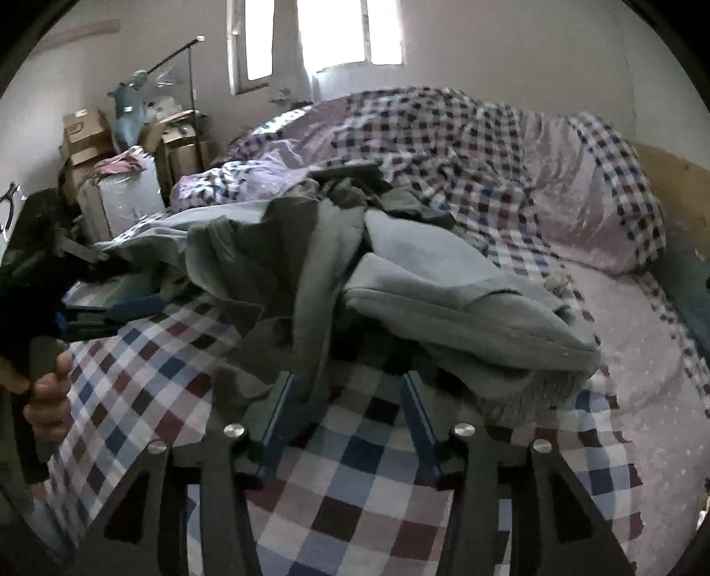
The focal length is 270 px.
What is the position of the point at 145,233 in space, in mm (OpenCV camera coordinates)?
(-302, -109, 307)

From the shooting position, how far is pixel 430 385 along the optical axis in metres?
0.23

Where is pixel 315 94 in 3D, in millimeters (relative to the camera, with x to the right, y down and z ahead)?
(-167, -1004, 984)

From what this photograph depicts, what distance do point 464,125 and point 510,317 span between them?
2.461ft

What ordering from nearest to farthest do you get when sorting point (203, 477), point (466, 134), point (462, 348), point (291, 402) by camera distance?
point (203, 477)
point (291, 402)
point (462, 348)
point (466, 134)

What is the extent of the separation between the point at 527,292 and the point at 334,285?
15.0 centimetres

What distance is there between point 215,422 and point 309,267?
0.477 ft

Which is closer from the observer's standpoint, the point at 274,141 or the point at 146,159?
the point at 274,141

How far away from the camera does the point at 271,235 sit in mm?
260

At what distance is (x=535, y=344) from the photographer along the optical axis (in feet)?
0.48

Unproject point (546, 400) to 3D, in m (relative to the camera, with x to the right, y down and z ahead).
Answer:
(0.166, 0.079, 0.178)

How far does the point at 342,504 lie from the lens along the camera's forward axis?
0.452 feet

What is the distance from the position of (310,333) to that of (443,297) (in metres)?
0.10

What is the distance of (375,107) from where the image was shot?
2.200 ft

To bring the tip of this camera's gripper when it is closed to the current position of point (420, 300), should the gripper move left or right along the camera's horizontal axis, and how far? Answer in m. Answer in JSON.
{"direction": "right", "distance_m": 0.043}

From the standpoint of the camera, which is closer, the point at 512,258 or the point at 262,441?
the point at 262,441

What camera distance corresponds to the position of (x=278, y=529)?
12.2cm

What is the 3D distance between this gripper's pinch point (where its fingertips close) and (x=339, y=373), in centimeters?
10.8

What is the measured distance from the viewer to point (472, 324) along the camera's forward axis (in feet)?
0.52

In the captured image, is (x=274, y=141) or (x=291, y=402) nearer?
(x=291, y=402)

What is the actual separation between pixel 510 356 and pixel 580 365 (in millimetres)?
57

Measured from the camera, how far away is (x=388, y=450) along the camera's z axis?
0.564ft

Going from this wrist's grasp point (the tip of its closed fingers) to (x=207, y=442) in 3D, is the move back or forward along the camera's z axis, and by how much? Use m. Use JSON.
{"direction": "back", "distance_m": 0.064}

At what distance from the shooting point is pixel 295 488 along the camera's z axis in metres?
0.14

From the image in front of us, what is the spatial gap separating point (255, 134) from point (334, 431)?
1001 mm

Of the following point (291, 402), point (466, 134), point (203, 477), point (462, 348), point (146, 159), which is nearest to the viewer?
point (203, 477)

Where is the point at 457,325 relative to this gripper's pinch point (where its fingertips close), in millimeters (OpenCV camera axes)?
(65, -25, 31)
